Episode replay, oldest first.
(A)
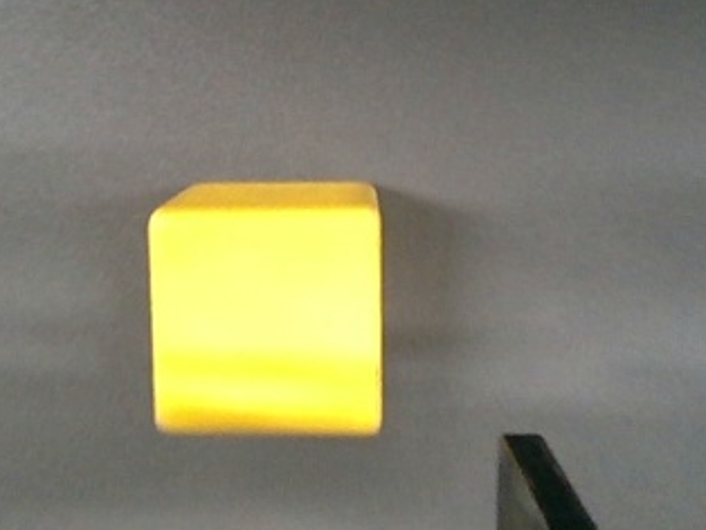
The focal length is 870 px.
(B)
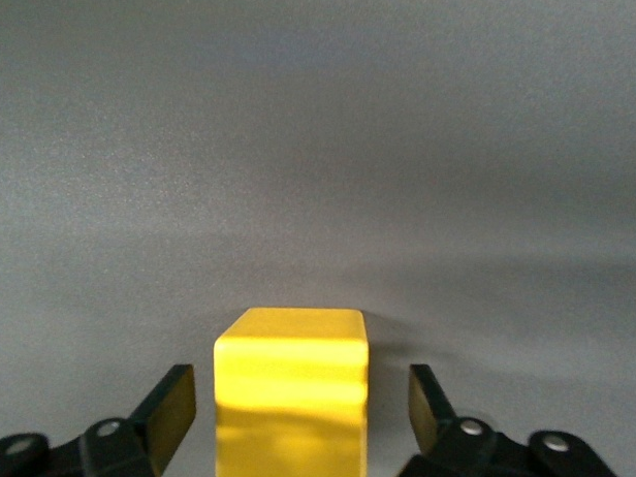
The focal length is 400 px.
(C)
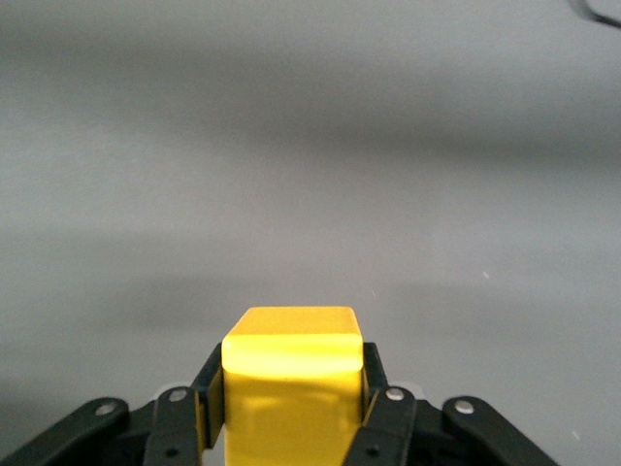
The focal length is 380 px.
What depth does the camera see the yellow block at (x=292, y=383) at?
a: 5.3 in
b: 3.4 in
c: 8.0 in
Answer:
a
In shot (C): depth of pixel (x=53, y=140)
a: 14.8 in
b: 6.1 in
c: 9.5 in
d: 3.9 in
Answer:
a
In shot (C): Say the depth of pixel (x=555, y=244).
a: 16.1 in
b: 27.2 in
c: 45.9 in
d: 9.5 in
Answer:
a
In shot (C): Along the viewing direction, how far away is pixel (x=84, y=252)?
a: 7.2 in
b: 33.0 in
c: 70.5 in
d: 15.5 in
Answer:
d
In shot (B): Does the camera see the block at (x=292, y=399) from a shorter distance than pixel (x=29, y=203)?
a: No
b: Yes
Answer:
b
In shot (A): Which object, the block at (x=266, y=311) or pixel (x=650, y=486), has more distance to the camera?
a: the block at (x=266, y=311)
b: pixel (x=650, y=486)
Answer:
b
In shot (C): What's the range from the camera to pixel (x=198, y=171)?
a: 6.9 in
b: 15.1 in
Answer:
b
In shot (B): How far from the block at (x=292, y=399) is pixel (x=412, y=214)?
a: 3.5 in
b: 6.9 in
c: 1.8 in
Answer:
a
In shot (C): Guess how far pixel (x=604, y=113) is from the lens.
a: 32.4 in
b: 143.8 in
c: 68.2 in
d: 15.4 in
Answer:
d
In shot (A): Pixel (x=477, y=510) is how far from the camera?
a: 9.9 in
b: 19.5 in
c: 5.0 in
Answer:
a
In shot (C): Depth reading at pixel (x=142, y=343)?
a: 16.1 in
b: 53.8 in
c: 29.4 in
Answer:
a
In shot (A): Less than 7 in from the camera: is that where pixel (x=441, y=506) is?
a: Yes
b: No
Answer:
b
